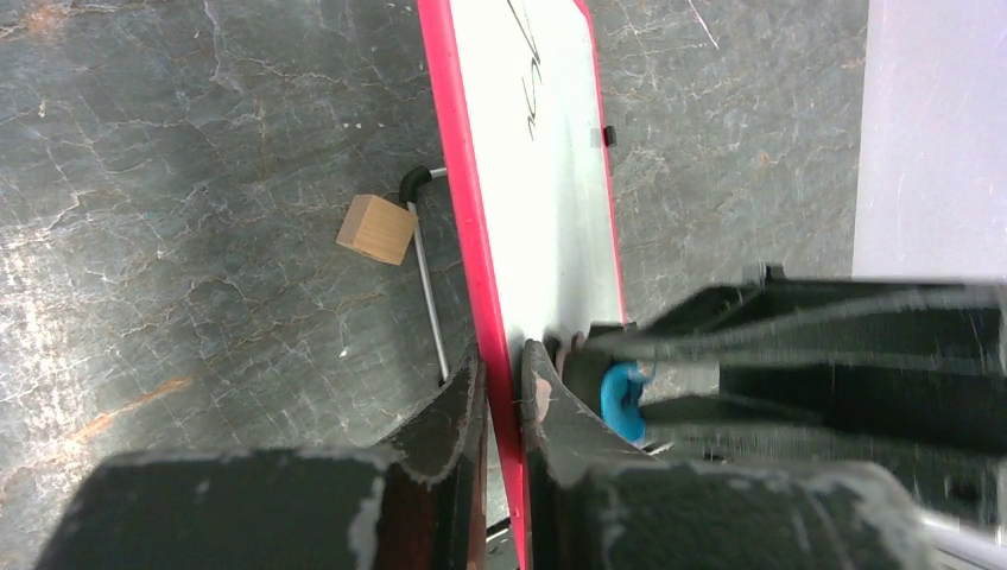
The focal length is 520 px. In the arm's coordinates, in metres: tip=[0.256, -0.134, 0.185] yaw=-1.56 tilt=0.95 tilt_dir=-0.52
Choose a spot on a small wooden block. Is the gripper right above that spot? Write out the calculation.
Small wooden block: at (379, 225)
Where the gripper would land: (328, 293)
Gap right in the image ≈ 0.019 m
Gap up in the image ≈ 0.039 m
Image right, in the arm's axes = (cos(yaw), sin(yaw)) = (cos(-1.56), sin(-1.56)) = (0.011, -1.000)
Image up, in the arm's axes = (-sin(yaw), cos(yaw)) = (1.000, 0.011)
Move = gap right * image right + gap up * image up = 0.019 * (0.011, -1.000) + 0.039 * (1.000, 0.011) = (0.039, -0.019) m
New position = tip + move = (0.256, -0.134) + (0.039, -0.019) = (0.295, -0.153) m
Length of the move = sqrt(0.039^2 + (-0.019)^2) = 0.043 m
Lined up (within 0.02 m)? 0.043 >= 0.02, so no
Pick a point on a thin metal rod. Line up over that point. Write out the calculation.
Thin metal rod: at (435, 321)
Where the gripper would land: (328, 293)
Gap right in the image ≈ 0.067 m
Gap up in the image ≈ -0.023 m
Image right, in the arm's axes = (cos(yaw), sin(yaw)) = (cos(-1.56), sin(-1.56)) = (0.011, -1.000)
Image up, in the arm's axes = (-sin(yaw), cos(yaw)) = (1.000, 0.011)
Move = gap right * image right + gap up * image up = 0.067 * (0.011, -1.000) + (-0.023) * (1.000, 0.011) = (-0.022, -0.067) m
New position = tip + move = (0.256, -0.134) + (-0.022, -0.067) = (0.234, -0.201) m
Length of the move = sqrt((-0.022)^2 + (-0.067)^2) = 0.071 m
Lined up to begin with (within 0.02 m)? 0.071 >= 0.02, so no
